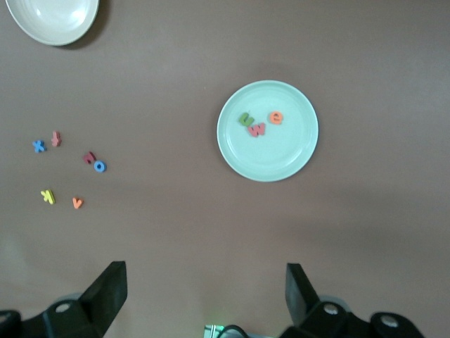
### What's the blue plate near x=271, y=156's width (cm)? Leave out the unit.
19.8

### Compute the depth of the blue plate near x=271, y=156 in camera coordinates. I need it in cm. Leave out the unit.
56.8

